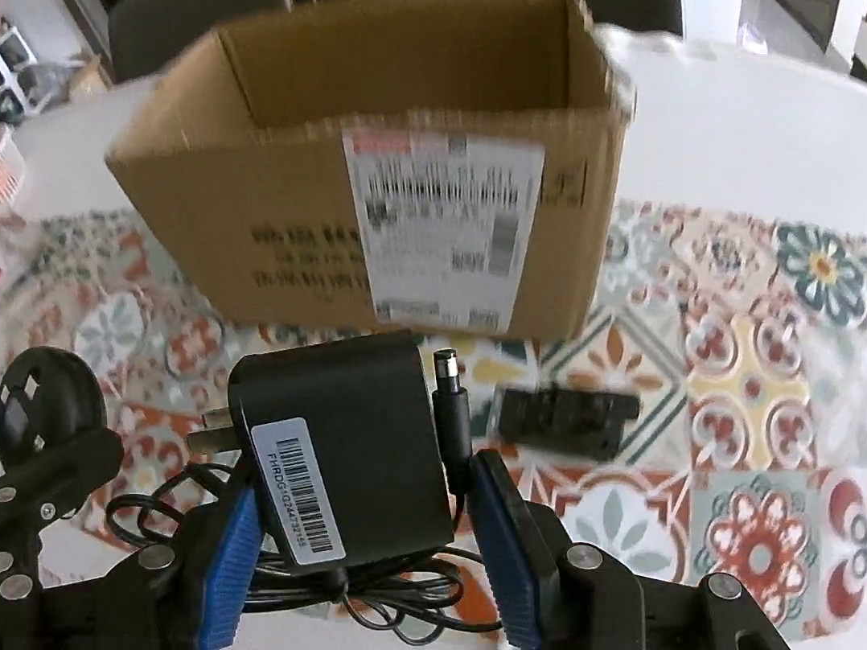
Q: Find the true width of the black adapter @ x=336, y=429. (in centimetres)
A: It measures about 3.9 cm.
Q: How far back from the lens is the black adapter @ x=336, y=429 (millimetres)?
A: Roughly 103 mm from the viewpoint.
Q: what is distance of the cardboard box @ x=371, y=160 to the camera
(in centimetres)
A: Roughly 18.4 cm.
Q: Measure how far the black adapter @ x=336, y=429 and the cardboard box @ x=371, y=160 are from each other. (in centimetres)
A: Somewhere around 11.9 cm.
